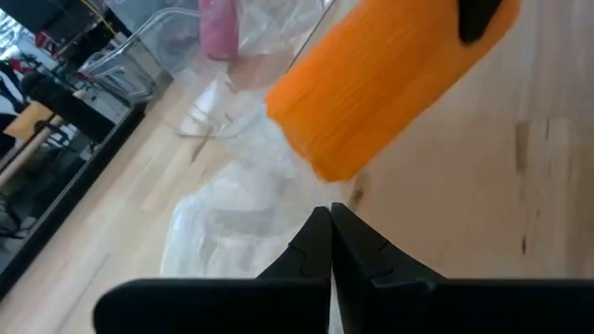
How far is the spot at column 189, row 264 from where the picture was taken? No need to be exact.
21 cm

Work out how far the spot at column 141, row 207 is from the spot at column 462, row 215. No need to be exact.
29 cm

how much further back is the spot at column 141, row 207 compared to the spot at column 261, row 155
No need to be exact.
6 cm

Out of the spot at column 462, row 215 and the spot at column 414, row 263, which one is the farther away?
the spot at column 462, row 215

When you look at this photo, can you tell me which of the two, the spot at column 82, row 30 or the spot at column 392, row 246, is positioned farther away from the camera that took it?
the spot at column 82, row 30

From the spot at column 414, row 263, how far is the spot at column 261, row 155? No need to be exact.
19 cm

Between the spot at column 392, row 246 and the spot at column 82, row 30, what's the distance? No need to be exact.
316 cm

